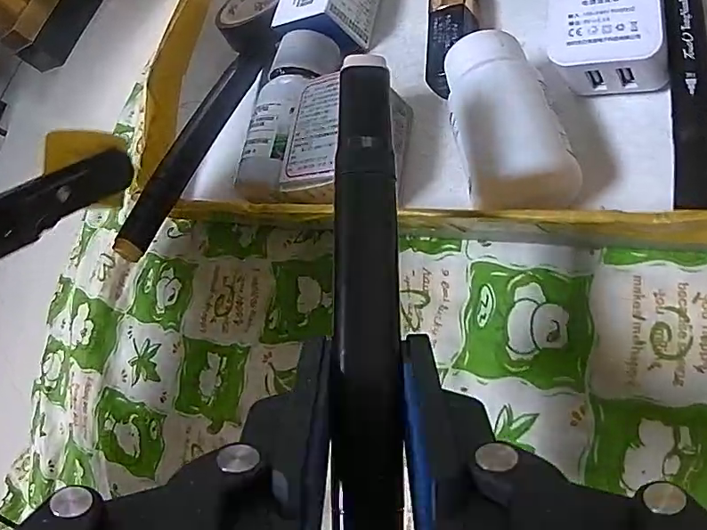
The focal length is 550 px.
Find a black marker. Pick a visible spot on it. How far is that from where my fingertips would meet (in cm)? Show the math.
Where the fingertips would meet: at (371, 357), depth ~ 12.9 cm
Black marker: at (364, 285), depth ~ 11.6 cm
Ahead = object depth - fingertip depth = 11.6 - 12.9 = -1.3 cm
Right of the fingertips ~ -0.2 cm
Down from the fingertips ~ -2.0 cm
Distance = sqrt(ahead**2 + right**2 + down**2) = sqrt((-1.3)**2 + (-0.2)**2 + (-2.0)**2) = 2.4 cm
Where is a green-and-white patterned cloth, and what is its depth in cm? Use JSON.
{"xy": [635, 346], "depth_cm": 14.0}
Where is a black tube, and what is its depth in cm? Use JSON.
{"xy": [450, 9], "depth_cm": 20.9}
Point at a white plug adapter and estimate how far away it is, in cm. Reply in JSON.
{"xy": [609, 27], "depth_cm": 15.7}
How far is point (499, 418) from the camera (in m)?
0.155
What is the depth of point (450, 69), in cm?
18.3
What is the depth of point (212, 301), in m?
0.249
